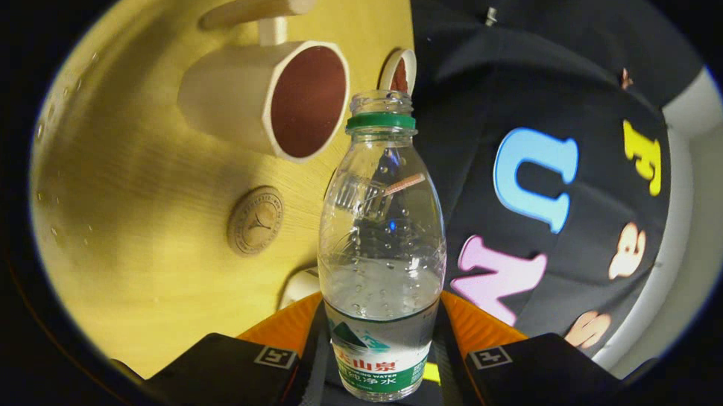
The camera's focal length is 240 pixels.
hey which is further back, the surface at x=291, y=357 or the surface at x=560, y=258 -> surface at x=560, y=258
Estimate the distance from the camera to the surface at x=408, y=255. Give it in millimetres. A rough figure will do. -> 98
The surface at x=413, y=200 — depth in millimetres? A rough figure will do. -> 101
Which is nearest the camera out of the surface at x=390, y=159 and the surface at x=215, y=183? -> surface at x=390, y=159
How far back from the lens is the surface at x=429, y=193 in millimetres? A rough figure will do. -> 105
